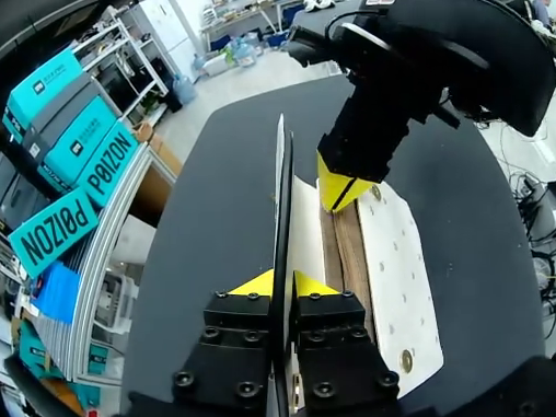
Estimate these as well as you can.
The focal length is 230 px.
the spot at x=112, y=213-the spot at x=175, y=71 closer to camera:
The spot at x=112, y=213.
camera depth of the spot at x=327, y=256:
162 millimetres.
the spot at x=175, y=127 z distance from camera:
2914 millimetres.
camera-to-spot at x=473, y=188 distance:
264 millimetres.
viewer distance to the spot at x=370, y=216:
178 millimetres.
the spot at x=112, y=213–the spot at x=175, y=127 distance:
2659 millimetres.
